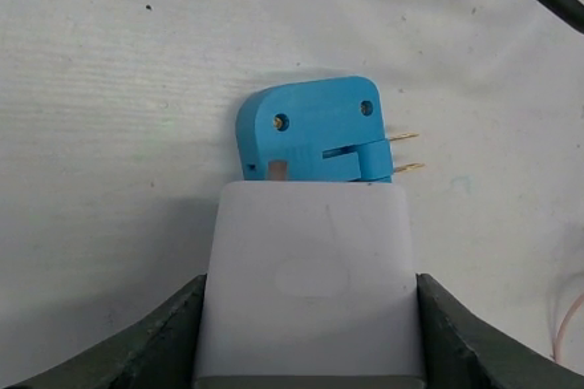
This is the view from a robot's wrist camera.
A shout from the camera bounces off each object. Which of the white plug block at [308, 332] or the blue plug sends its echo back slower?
the blue plug

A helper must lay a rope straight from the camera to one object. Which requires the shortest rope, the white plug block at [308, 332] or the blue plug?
the white plug block

